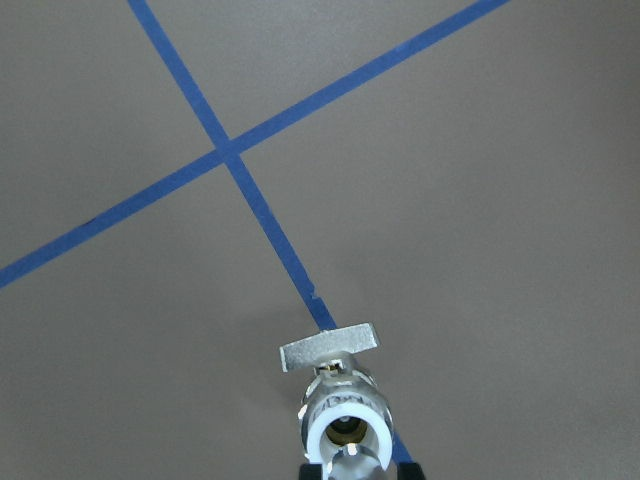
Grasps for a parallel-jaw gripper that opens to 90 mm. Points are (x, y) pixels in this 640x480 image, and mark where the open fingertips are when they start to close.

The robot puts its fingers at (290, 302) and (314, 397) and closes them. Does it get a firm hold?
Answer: Yes

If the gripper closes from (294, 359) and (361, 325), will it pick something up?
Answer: No

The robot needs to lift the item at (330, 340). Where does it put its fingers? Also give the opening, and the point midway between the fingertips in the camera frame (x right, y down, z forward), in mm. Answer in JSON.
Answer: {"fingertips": [[321, 305], [335, 380]], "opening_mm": 41, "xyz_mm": [5, 57, 253]}

